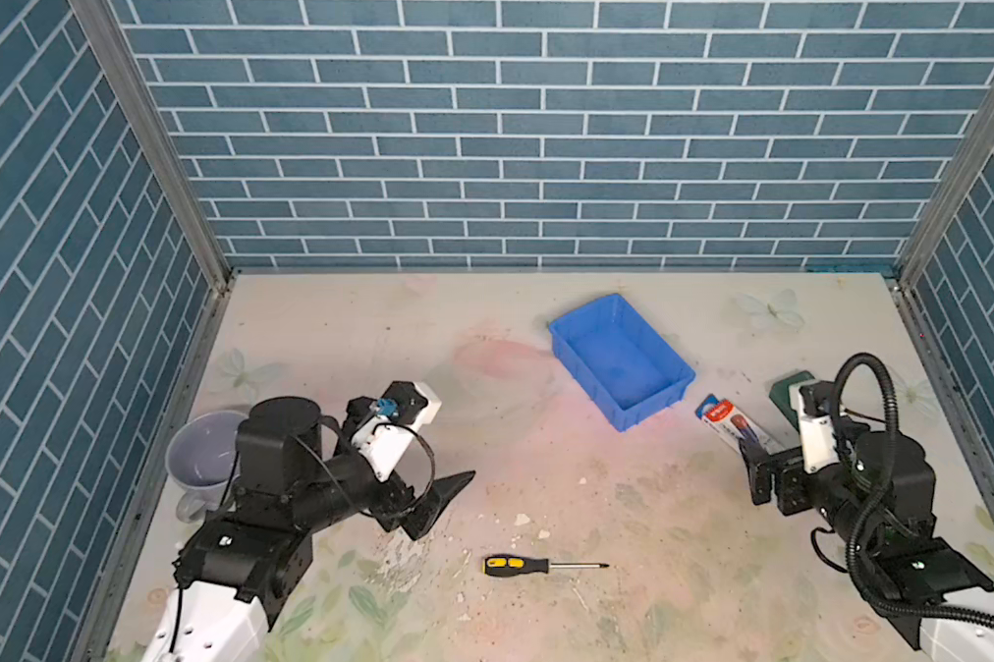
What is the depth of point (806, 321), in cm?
117.5
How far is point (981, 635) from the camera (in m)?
0.545
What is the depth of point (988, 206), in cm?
106.6
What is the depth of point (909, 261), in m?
1.233
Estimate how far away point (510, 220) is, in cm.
119.2
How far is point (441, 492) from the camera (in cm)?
67.6
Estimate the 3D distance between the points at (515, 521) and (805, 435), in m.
0.394
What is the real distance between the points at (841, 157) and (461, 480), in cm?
77.3
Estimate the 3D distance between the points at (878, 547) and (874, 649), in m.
0.292
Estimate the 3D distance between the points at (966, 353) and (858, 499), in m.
0.601
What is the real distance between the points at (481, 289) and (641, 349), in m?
0.293
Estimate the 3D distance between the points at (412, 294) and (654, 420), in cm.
45.4
